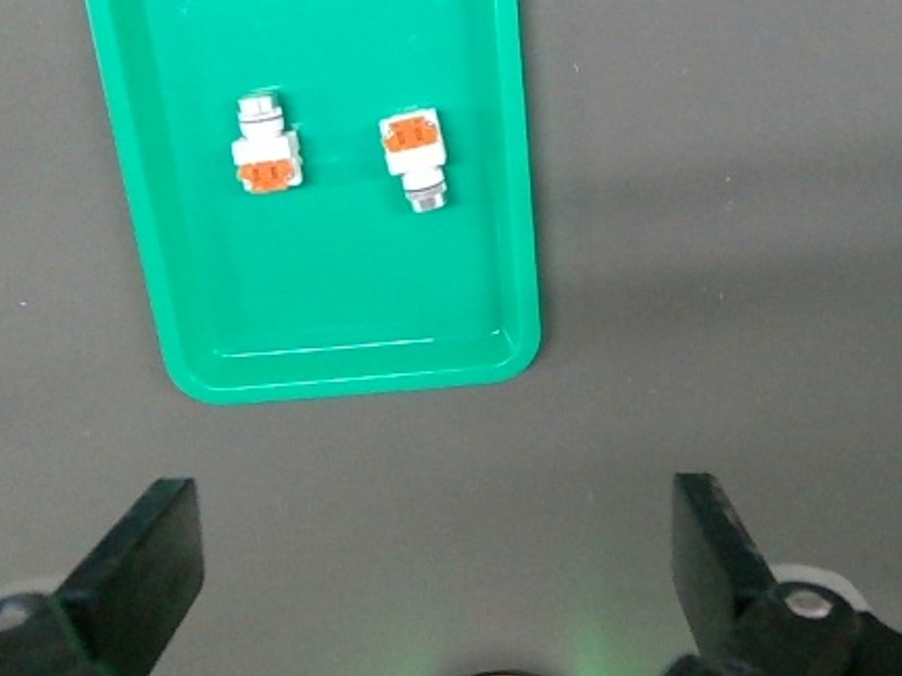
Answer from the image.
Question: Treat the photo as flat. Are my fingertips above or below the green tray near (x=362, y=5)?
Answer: below

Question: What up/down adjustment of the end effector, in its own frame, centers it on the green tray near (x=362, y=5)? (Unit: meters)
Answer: up: 0.172 m

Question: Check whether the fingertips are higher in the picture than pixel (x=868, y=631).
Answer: yes

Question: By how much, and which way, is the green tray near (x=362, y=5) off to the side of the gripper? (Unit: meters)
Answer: left: 0.074 m

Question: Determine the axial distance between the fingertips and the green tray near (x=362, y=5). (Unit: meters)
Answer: 0.376 m

